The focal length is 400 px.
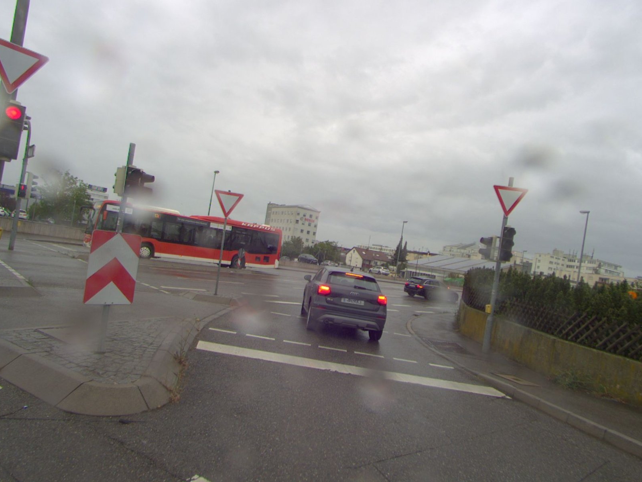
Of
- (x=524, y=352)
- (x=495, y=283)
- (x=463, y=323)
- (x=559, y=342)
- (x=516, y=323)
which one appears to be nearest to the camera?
(x=559, y=342)

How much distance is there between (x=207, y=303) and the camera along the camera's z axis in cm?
1078

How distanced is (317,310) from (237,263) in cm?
1690

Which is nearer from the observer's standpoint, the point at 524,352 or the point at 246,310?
the point at 524,352

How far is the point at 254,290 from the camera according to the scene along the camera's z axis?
16318 millimetres

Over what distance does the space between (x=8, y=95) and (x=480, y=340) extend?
11716 millimetres

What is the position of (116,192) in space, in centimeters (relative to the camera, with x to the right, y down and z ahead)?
(-432, -98, 846)

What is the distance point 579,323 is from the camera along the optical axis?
7.48 meters

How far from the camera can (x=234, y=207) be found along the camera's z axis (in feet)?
37.3

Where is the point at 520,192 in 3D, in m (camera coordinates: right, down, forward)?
(4.93, -1.15, 9.75)

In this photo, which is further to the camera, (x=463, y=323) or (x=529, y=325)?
(x=463, y=323)

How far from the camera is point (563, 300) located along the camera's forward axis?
827cm

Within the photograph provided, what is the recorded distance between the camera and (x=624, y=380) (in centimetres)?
646

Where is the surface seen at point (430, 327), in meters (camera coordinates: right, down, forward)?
(3.87, 2.93, 13.84)

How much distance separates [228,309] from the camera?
9798mm

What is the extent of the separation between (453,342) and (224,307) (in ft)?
21.1

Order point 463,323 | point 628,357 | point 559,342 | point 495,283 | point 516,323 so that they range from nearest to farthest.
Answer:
point 628,357 → point 559,342 → point 516,323 → point 495,283 → point 463,323

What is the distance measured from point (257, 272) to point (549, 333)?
68.8ft

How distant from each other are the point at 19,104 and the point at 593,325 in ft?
33.9

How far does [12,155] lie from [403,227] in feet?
166

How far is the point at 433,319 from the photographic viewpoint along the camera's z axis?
1641cm

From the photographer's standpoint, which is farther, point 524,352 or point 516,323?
point 516,323

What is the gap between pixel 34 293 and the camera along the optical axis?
25.7 ft
